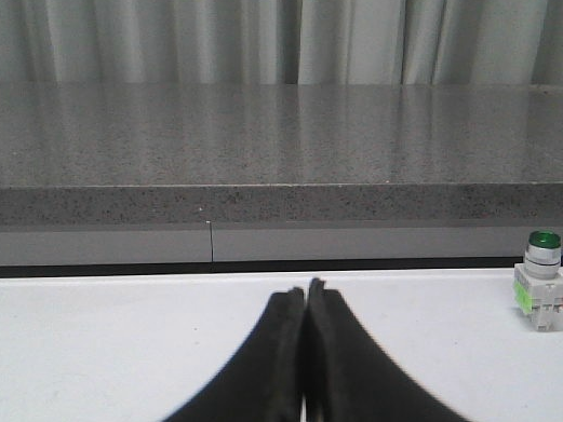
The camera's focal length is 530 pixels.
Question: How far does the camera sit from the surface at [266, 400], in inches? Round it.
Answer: Estimated at 3 in.

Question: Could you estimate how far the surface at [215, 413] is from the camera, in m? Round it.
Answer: The camera is 0.07 m from the surface at [215, 413].

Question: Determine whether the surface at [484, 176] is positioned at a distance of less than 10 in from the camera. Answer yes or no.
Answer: no

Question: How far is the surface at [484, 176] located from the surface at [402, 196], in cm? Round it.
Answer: approx 9 cm

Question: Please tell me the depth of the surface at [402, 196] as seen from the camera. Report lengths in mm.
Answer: The camera is 510 mm from the surface at [402, 196].

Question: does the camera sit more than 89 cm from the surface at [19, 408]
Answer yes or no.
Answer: no

